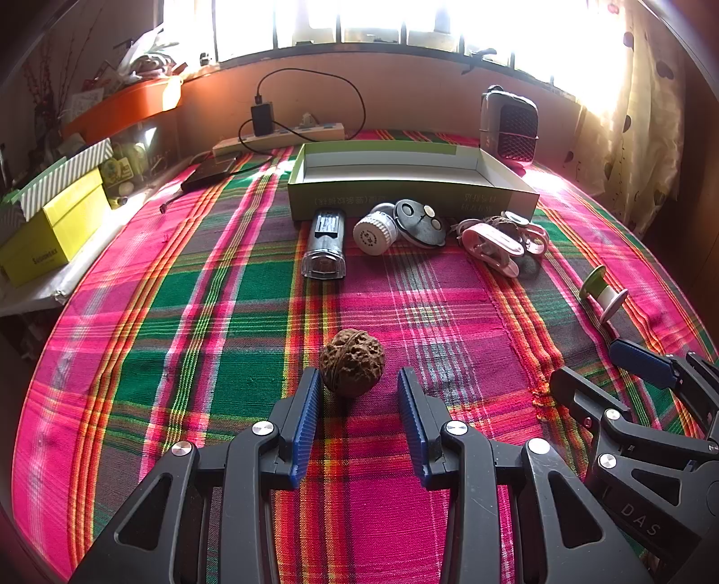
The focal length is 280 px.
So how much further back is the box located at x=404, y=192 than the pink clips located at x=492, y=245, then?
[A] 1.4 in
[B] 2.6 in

[A] 1.4 in

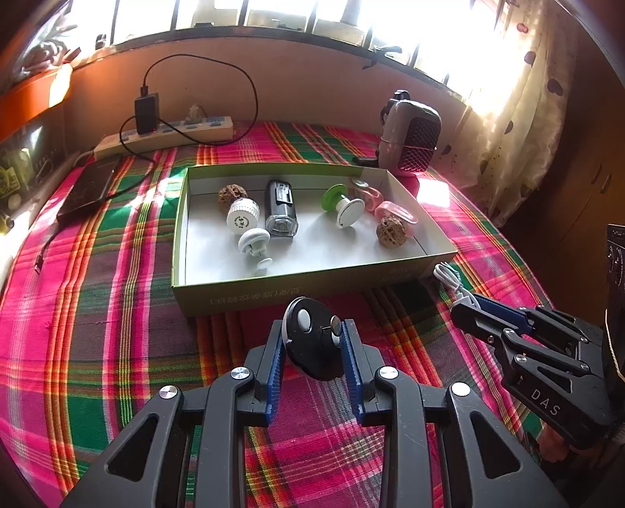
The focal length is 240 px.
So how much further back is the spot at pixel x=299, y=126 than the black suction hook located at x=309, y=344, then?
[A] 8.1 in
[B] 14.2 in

[B] 14.2 in

